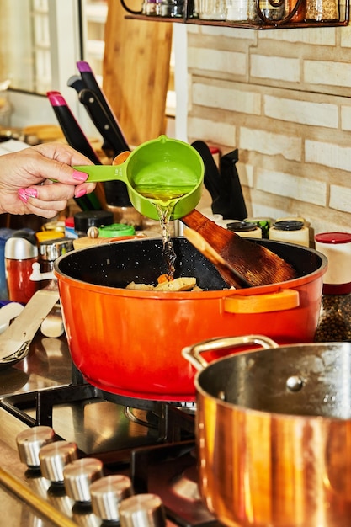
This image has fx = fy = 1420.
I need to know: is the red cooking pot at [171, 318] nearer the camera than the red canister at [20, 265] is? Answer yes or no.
yes
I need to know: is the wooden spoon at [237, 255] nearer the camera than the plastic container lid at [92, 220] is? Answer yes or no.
yes
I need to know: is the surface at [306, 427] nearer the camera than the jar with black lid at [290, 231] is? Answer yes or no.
yes
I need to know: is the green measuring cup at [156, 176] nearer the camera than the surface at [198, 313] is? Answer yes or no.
no
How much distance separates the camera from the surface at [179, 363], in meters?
1.422 m
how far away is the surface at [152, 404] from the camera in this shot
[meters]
1.457 m
